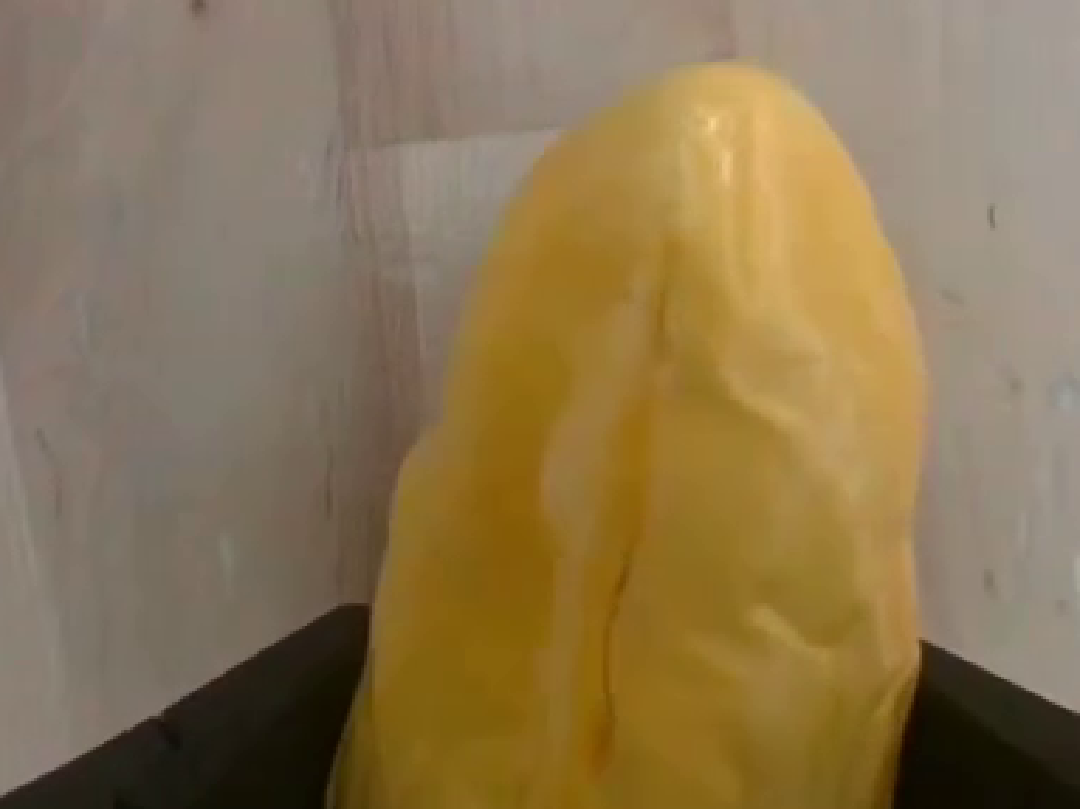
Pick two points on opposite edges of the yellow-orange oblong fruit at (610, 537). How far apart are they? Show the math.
Actual span ≈ 4.4 cm
Edge pixels: (395, 499), (914, 593)
Span in the image = √((914 − 395)² + (593 − 499)²) = 527 px
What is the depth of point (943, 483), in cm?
11.5
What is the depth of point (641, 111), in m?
0.075
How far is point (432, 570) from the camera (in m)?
0.072
